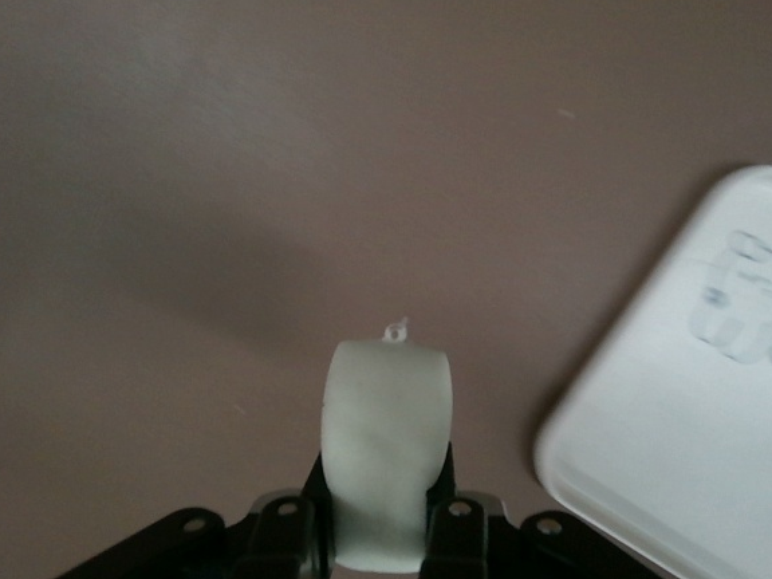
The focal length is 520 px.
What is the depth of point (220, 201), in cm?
28.1
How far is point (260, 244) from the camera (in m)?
0.285
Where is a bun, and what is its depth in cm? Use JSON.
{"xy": [383, 451], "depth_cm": 13.2}
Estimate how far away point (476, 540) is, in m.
0.106
